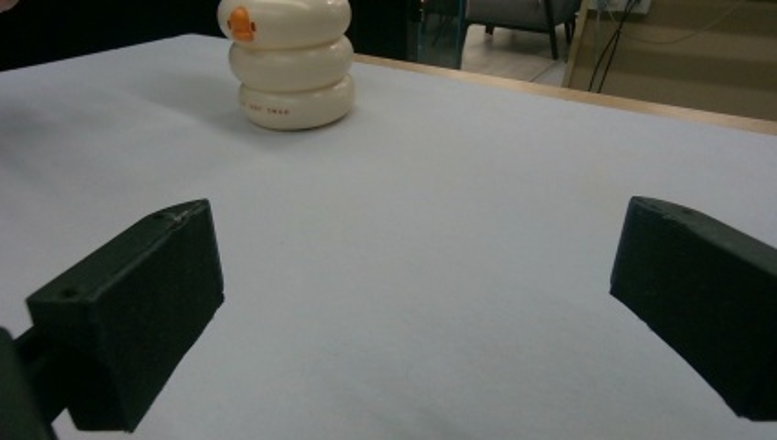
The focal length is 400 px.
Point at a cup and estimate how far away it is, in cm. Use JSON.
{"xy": [288, 63], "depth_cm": 30.0}
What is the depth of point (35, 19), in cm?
85.8
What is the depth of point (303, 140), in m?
0.324
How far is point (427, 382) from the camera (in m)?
0.150
